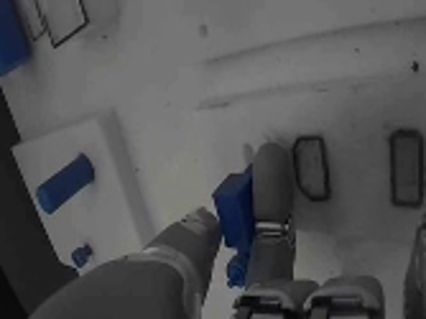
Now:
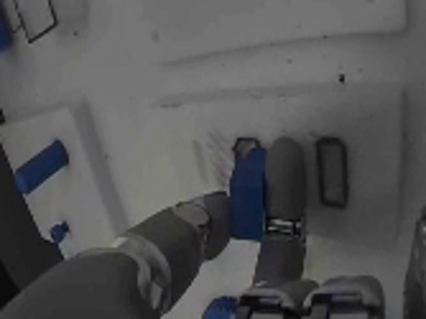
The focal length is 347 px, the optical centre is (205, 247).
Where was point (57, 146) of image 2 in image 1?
[82, 161]
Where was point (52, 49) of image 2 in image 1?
[76, 57]
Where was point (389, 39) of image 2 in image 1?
out of view
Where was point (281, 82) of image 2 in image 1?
[347, 75]
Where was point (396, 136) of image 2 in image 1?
out of view
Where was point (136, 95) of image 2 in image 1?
[175, 100]
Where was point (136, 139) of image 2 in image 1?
[173, 148]
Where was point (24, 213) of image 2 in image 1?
[41, 239]
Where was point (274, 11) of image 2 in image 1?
out of view
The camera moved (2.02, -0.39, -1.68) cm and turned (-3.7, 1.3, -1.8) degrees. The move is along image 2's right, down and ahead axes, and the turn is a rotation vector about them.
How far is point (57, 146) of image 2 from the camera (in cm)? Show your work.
In image 1: (82, 161)
Lens distortion: too large to triangulate
Estimated depth ≈ 21.7 cm
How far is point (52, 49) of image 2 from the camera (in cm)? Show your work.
In image 1: (76, 57)
Lens distortion: too large to triangulate
Estimated depth ≈ 19.9 cm
